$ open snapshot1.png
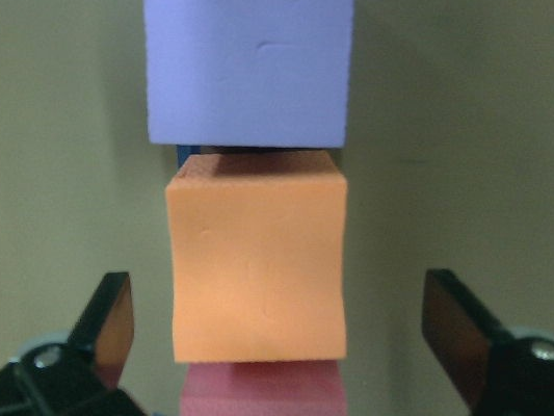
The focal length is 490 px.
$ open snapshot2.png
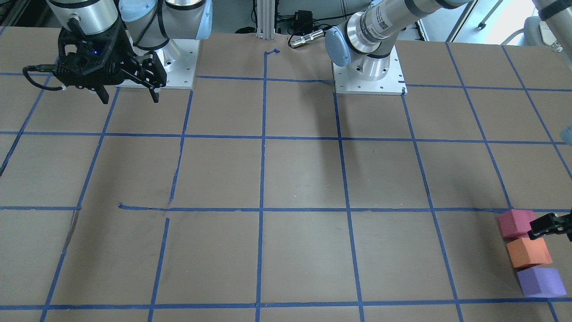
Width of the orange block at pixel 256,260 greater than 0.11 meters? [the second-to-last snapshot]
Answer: No
